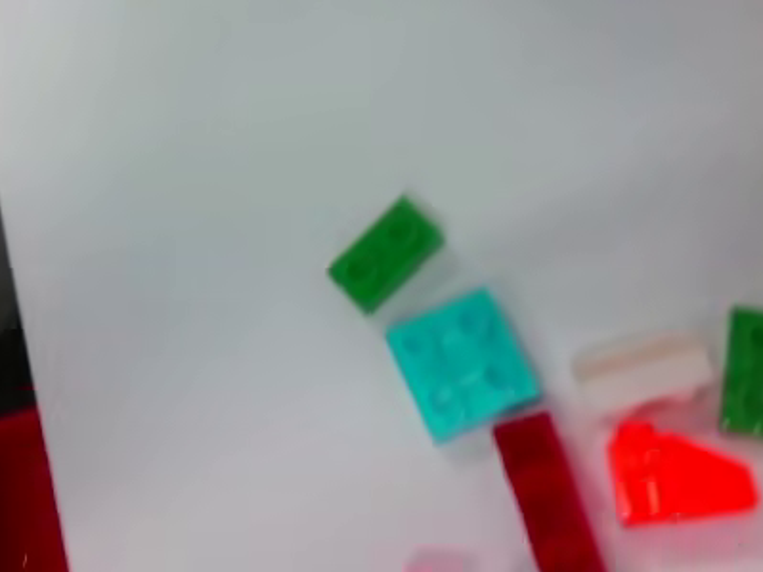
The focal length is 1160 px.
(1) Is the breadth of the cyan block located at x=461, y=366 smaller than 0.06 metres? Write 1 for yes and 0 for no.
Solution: 1
